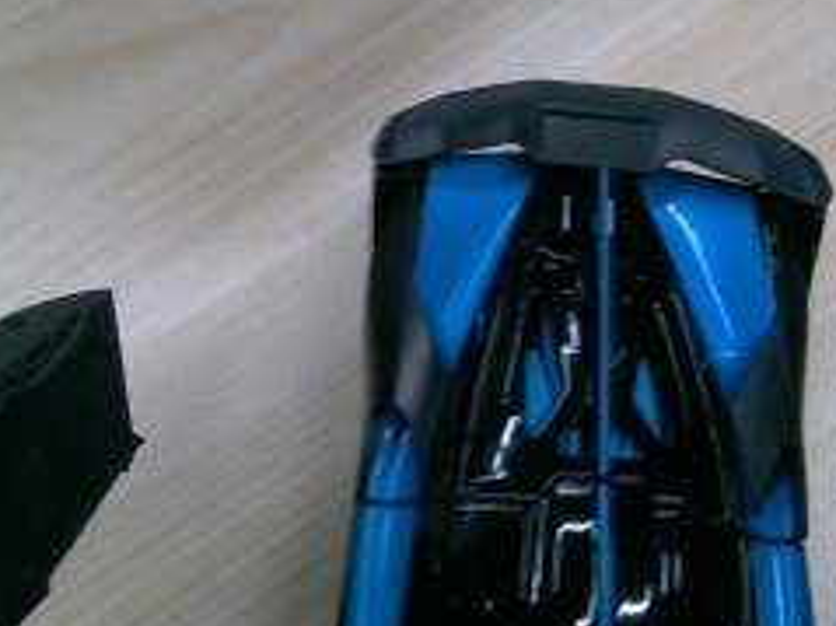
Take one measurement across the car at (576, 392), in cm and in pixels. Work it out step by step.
Physical span ≈ 5.7 cm
Edges: (371, 388), (798, 397)
Apparent span = √((798 − 371)² + (397 − 388)²) = 427 px
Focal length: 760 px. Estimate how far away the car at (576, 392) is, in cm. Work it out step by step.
Depth = focal length × physical span / apparent span = 760 × 5.7 / 427 = 10.1 cm
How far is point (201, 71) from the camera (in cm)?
15.9
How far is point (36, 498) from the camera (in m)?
0.070
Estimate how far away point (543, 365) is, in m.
0.103
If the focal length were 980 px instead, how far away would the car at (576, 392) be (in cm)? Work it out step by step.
Depth = focal length × physical span / apparent span = 980 × 5.7 / 427 = 13.1 cm
